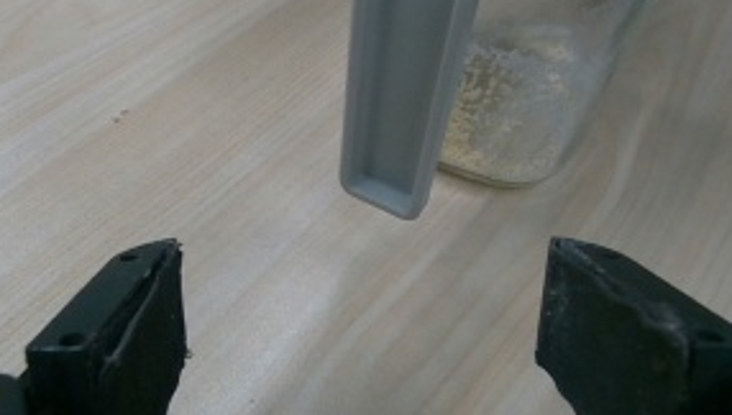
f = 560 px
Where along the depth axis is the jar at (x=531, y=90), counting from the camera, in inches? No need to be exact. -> Relative to the camera, the jar at (x=531, y=90) sits at a depth of 6 inches.
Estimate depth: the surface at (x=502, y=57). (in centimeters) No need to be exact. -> The camera is separated from the surface at (x=502, y=57) by 14 centimeters.
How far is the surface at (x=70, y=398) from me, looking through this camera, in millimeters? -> Relative to the camera, the surface at (x=70, y=398) sits at a depth of 61 millimeters.
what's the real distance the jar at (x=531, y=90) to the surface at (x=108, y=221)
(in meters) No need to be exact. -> Going straight from the jar at (x=531, y=90) to the surface at (x=108, y=221) covers 0.12 meters.
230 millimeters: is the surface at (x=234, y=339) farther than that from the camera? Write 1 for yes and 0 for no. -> 0
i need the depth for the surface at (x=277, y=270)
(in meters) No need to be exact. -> From the lens, the surface at (x=277, y=270) is about 0.15 meters away.
